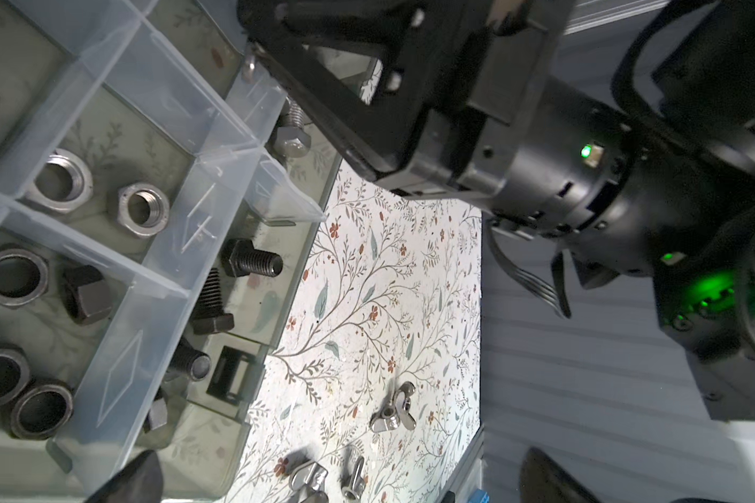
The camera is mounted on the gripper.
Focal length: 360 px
<question>If the camera pans right, does the silver nut at pixel (141, 198) leave the frame later or earlier than whatever is at the centre right now?</question>
<answer>earlier</answer>
<question>If the hex nut at pixel (84, 285) were knocked straight sideways toward the closer of the photo's left and right edges, which edge would it head for, right or left?</question>
<answer>left</answer>
<question>Would you need to subtract from the silver nut at pixel (141, 198)'s x-coordinate to reach the centre's x?</question>
<answer>no</answer>
